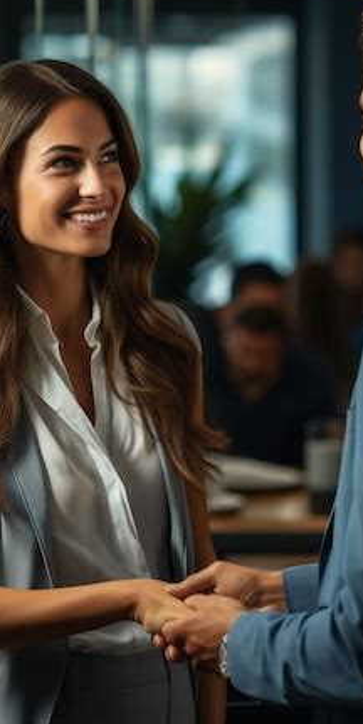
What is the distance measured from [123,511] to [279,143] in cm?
1611

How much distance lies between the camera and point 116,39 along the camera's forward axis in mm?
8965

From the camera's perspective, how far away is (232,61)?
17251 millimetres

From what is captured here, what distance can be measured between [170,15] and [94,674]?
9638 mm

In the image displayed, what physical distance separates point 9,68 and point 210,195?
32.7 ft

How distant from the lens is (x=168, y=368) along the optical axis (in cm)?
318

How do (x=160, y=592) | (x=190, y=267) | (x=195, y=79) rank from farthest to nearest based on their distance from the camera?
1. (x=195, y=79)
2. (x=190, y=267)
3. (x=160, y=592)

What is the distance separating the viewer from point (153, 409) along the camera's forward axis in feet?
10.2

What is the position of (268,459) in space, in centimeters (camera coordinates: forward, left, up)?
(769, -27, -30)

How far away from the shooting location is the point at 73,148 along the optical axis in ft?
10.0

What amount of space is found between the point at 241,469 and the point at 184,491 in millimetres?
3604

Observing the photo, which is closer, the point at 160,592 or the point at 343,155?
the point at 160,592

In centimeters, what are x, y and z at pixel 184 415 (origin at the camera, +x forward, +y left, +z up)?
(314, 0, -7)

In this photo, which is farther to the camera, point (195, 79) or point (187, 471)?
point (195, 79)

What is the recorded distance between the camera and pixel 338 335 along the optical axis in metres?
9.38

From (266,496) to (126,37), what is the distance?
321cm

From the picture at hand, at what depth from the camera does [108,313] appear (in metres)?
3.17

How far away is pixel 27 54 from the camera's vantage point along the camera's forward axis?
6.96 metres

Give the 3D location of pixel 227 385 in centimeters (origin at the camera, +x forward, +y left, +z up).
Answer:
(779, -15, -7)

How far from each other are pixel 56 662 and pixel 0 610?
5.6 inches

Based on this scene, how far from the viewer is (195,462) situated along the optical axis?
10.1 feet

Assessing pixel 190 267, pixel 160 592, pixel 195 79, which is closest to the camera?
pixel 160 592

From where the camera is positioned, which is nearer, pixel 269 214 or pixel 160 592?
pixel 160 592
